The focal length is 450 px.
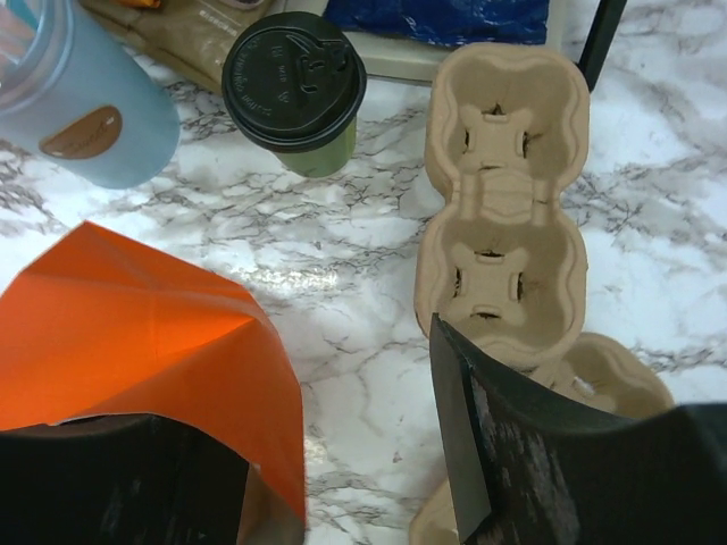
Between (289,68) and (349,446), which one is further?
(349,446)

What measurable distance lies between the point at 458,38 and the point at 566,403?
1.010 feet

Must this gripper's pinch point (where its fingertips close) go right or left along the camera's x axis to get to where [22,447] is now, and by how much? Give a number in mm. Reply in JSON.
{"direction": "left", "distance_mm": 28}

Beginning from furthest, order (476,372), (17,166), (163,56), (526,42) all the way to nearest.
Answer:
(17,166) > (163,56) > (526,42) > (476,372)

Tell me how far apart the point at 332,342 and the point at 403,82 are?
233 mm

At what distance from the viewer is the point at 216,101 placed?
395 millimetres

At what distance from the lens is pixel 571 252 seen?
0.930ft

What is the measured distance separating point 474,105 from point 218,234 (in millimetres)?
232

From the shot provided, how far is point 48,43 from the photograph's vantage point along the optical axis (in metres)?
0.246

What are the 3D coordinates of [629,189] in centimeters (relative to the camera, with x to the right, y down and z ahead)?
(21.9, -7.2, 36.8)

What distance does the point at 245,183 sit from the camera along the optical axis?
386 mm

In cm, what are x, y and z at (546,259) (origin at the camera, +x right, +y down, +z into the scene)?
(12.2, -1.1, 30.1)

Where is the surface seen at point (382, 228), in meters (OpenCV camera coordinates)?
(0.013, -0.039, 0.375)

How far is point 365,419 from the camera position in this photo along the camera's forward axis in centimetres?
35.9

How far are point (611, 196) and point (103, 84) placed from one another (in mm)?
391

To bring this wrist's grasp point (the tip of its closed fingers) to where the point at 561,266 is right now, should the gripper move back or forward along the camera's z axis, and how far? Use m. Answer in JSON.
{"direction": "forward", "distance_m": 0.135}

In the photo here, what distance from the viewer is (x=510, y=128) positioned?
0.336 m

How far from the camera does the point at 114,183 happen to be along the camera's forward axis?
379 mm

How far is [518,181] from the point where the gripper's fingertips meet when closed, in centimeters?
19.2

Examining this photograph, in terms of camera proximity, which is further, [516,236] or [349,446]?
[349,446]

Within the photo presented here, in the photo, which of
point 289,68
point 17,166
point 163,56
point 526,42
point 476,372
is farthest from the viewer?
point 17,166

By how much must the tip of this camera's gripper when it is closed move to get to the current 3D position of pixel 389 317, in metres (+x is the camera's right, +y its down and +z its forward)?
(0.024, 0.015, 0.218)

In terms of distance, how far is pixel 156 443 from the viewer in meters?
0.069

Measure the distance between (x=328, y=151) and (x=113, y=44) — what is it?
0.169 metres

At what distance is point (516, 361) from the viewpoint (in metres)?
0.274

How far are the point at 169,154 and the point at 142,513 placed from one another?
37.8 cm

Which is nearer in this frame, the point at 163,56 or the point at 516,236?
the point at 516,236
